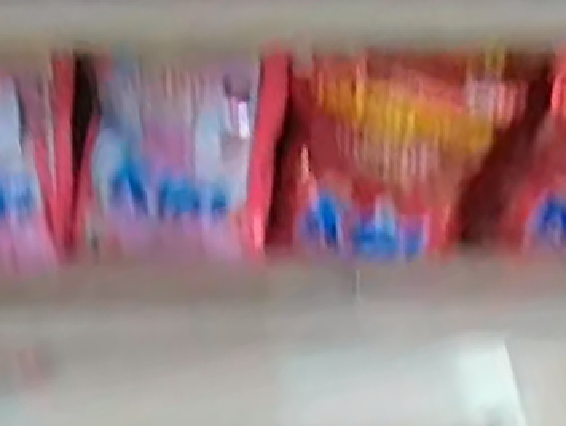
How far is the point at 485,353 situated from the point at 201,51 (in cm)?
42.3

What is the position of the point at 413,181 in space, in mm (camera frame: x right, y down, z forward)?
(56, -14, 548)

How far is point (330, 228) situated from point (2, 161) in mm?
153

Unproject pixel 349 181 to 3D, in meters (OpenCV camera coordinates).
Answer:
(0.030, -0.014, 0.564)

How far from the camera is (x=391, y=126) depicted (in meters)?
0.522

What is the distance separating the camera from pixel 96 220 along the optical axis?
1.888 feet

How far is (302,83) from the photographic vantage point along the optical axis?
0.529m

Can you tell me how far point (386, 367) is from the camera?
849 millimetres

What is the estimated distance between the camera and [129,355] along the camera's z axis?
759mm

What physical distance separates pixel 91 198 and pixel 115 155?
2.6 cm

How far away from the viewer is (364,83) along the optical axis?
0.521 m

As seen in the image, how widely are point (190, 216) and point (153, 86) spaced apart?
2.59 inches

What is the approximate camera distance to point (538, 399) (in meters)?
1.550

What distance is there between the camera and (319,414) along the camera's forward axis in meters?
0.789

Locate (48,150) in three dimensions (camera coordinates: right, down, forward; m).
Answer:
(-0.104, -0.028, 0.542)

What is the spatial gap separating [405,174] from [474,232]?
7.9cm

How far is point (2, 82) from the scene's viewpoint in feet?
1.682
